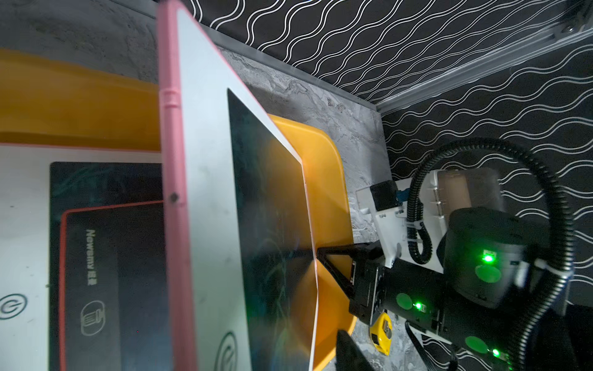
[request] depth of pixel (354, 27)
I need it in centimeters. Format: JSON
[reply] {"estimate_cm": 35.0}
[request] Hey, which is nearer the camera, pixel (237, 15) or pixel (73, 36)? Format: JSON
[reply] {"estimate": "pixel (73, 36)"}
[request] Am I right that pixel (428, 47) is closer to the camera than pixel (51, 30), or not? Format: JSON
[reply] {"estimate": false}
